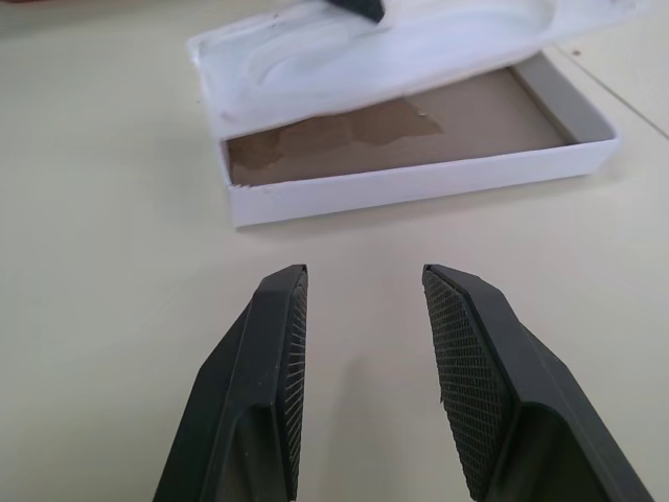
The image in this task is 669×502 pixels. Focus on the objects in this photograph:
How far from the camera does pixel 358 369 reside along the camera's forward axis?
0.299 feet

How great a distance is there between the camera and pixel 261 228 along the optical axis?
164mm

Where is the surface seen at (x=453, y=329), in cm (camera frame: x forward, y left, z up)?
(7.9, -2.4, -1.5)

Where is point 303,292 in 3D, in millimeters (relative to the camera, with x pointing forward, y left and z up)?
(90, 5, -9)

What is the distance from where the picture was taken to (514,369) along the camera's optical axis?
0.060 meters

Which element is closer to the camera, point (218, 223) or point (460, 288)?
point (460, 288)

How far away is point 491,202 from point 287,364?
15.2cm

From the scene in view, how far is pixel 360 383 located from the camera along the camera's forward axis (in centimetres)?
8.6

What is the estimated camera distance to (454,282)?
0.081 m

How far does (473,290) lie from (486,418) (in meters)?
0.023

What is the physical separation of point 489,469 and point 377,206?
125mm

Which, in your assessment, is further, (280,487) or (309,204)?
(309,204)

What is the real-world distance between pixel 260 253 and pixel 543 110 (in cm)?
17.8

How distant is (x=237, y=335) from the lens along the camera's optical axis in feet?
0.227

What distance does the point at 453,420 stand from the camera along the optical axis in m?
0.081

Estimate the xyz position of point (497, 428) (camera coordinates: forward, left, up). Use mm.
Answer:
(60, -25, -26)

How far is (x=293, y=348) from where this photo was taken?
68 mm

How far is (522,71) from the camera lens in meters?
0.238

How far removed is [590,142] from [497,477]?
17.5 centimetres

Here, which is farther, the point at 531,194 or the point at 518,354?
the point at 531,194
